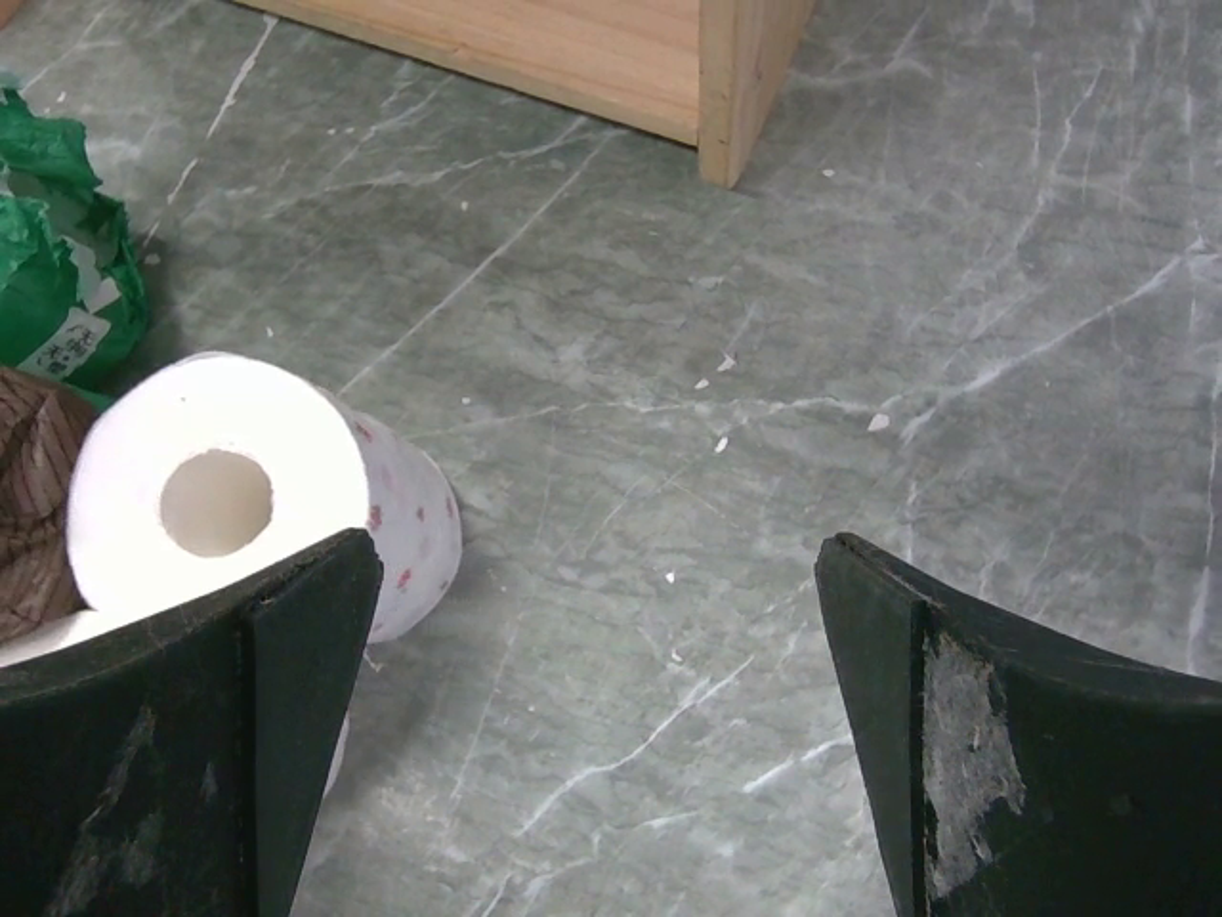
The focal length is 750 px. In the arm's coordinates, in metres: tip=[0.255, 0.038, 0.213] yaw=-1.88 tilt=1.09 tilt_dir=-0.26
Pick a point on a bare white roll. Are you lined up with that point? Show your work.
Bare white roll: pixel (222, 467)
Spot straight below the gripper: (665, 578)
Gap right in the image ≈ -0.149 m
Gap up in the image ≈ 0.034 m
Image right, in the arm's axes = (cos(yaw), sin(yaw)) = (cos(-1.88), sin(-1.88)) = (-0.304, -0.953)
Image up, in the arm's axes = (-sin(yaw), cos(yaw)) = (0.953, -0.304)
Move = gap right × image right + gap up × image up = -0.149 × (-0.304, -0.953) + 0.034 × (0.953, -0.304) = (0.078, 0.132) m
New position = tip + move = (0.255, 0.038) + (0.078, 0.132) = (0.333, 0.170) m
Length of the move = √(0.078² + 0.132²) = 0.153 m
Lined up (within 0.02 m)? 0.153 ≥ 0.02, so no
